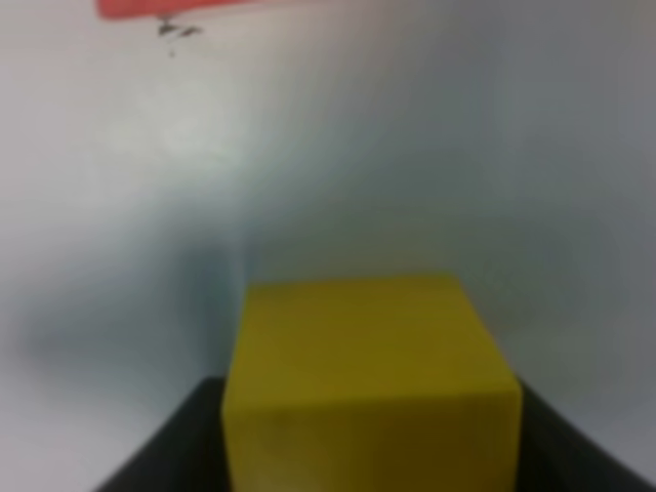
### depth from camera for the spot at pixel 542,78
~0.105 meters

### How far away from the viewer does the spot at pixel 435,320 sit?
~0.105 meters

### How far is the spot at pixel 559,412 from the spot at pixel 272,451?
~0.051 meters

